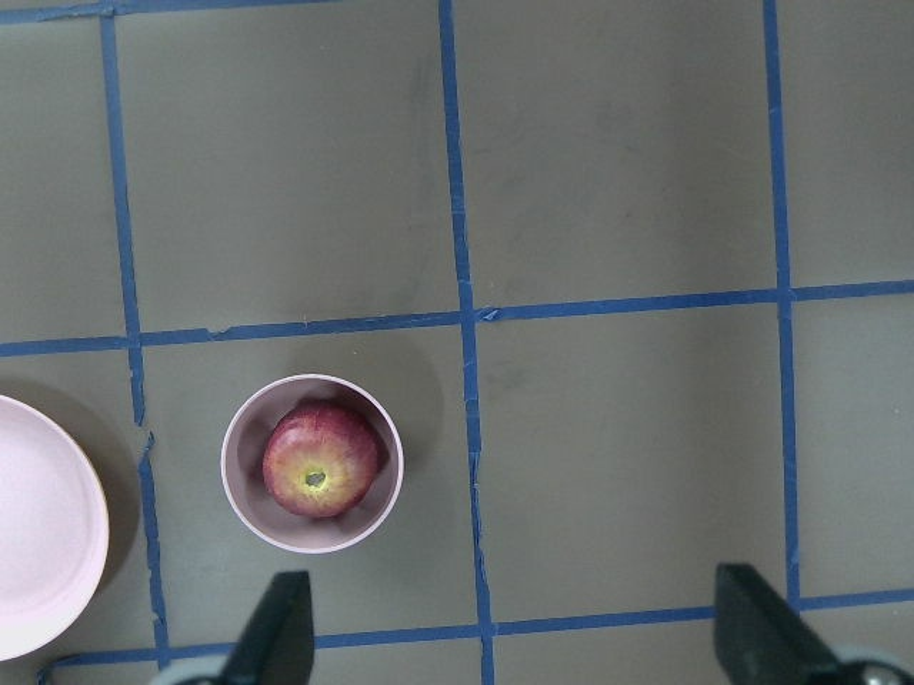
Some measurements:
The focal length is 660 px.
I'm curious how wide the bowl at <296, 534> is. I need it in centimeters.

Roughly 12.0 centimeters

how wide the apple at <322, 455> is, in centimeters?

Roughly 7.2 centimeters

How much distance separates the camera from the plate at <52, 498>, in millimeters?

Roughly 485 millimeters

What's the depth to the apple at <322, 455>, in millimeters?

Roughly 423 millimeters

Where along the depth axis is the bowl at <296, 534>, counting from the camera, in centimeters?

Roughly 45.2 centimeters

